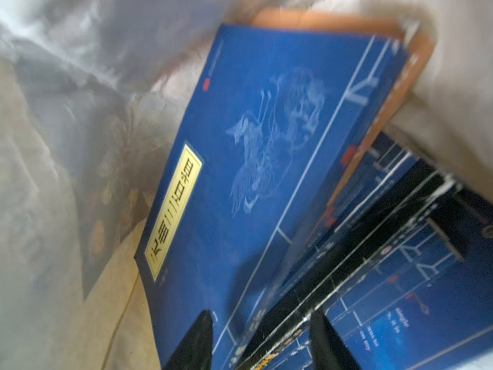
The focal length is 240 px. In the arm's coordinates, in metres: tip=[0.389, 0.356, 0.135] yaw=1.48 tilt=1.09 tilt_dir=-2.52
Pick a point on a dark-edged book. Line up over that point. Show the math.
Dark-edged book: at (354, 265)
Going straight down, the gripper lands at: (374, 306)
Error right in the image ≈ 0.006 m (measured parallel to the ground, though from here the point appears left of the landing spot)
Error up in the image ≈ 0.023 m
Image right, in the arm's axes = (cos(yaw), sin(yaw)) = (cos(1.48), sin(1.48)) = (0.091, 0.996)
Image up, in the arm's axes = (-sin(yaw), cos(yaw)) = (-0.996, 0.091)
Move = error right × image right + error up × image up = 0.006 × (0.091, 0.996) + 0.023 × (-0.996, 0.091) = (-0.022, 0.008) m
New position = tip + move = (0.389, 0.356) + (-0.022, 0.008) = (0.367, 0.364) m
Length of the move = √((-0.022)² + 0.008²) = 0.023 m
Lined up before the move (within 0.02 m)? 0.023 ≥ 0.02, so no
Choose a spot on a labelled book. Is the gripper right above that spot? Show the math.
Labelled book: at (261, 149)
Going straight down, the gripper lands at: (374, 306)
Error right in the image ≈ 0.004 m
Error up in the image ≈ 0.070 m
Image right, in the arm's axes = (cos(yaw), sin(yaw)) = (cos(1.48), sin(1.48)) = (0.091, 0.996)
Image up, in the arm's axes = (-sin(yaw), cos(yaw)) = (-0.996, 0.091)
Move = error right × image right + error up × image up = 0.004 × (0.091, 0.996) + 0.070 × (-0.996, 0.091) = (-0.069, 0.010) m
New position = tip + move = (0.389, 0.356) + (-0.069, 0.010) = (0.320, 0.366) m
Length of the move = √((-0.069)² + 0.010²) = 0.070 m
Lined up (within 0.02 m)? 0.070 ≥ 0.02, so no
